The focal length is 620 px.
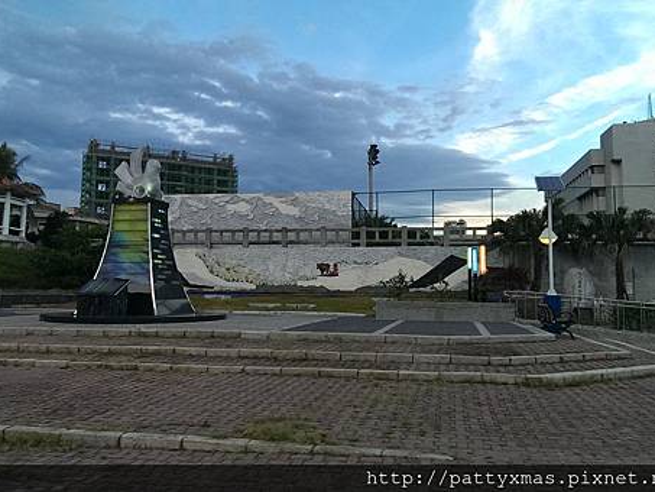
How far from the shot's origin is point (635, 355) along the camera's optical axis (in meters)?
12.9

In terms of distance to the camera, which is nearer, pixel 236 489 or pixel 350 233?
pixel 236 489

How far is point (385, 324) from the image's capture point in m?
17.1

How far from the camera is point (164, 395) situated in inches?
330

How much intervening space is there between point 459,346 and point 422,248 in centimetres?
2485

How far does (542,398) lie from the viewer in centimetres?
854

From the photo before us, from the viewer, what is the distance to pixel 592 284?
35375 millimetres

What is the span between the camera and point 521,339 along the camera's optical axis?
13.2 meters

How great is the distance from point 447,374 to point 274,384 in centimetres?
271

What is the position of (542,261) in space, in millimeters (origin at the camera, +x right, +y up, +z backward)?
(12196, -861, -35062)

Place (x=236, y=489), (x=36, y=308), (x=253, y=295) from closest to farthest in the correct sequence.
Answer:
(x=236, y=489) < (x=36, y=308) < (x=253, y=295)

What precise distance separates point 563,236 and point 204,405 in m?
31.0

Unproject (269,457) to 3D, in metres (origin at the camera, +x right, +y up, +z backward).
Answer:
(-0.52, -1.90, -5.57)

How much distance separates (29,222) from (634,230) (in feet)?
200

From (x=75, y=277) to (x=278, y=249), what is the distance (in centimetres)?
1196

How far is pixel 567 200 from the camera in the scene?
2051 inches

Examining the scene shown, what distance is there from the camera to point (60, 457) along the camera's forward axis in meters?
5.72

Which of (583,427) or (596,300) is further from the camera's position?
(596,300)

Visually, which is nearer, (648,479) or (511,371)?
(648,479)

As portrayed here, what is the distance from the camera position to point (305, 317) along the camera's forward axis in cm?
2134

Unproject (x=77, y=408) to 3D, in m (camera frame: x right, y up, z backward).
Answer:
(-3.02, -1.97, -7.54)

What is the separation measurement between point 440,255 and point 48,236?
29.7 metres

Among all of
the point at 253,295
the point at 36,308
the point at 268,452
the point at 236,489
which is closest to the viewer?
the point at 236,489
